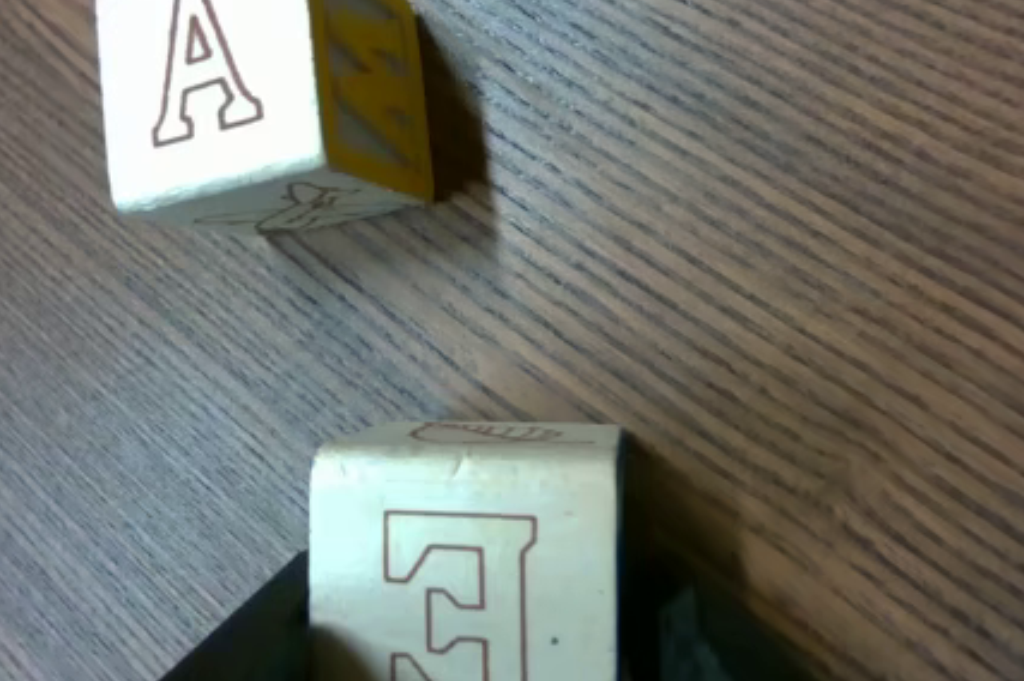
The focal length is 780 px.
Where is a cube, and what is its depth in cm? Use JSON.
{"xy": [264, 104], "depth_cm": 8.6}
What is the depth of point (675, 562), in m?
0.099
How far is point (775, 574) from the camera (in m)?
0.095
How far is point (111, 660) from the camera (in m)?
0.130
